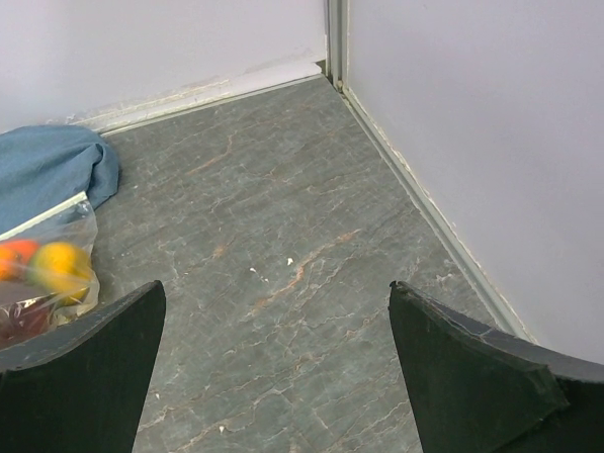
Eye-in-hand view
What is the remaining forward travel for the fingers to reach the bag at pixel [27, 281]?
1) 15.6 cm
2) 10.5 cm

1

Measure the sideways offset of the bag from the jaws.
1) left: 27.4 cm
2) right: 27.4 cm

1

